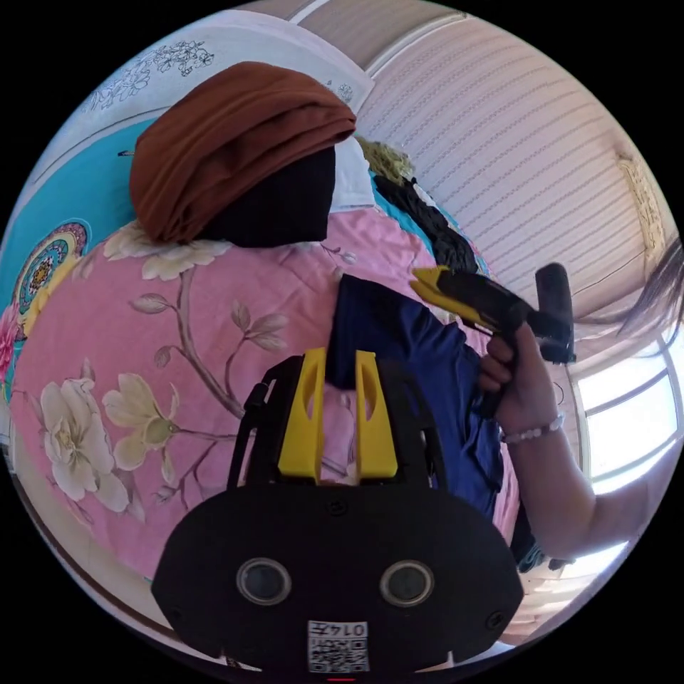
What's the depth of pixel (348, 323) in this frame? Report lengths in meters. ~0.253 m.
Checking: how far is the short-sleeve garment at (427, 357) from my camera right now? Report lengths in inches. ~13.0 in.
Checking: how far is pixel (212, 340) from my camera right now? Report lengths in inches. ~6.2 in.
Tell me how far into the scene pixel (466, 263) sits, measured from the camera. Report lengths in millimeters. ~722 mm.
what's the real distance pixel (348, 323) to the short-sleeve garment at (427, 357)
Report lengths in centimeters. ~16.5 cm.
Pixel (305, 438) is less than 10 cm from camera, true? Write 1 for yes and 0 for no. 1
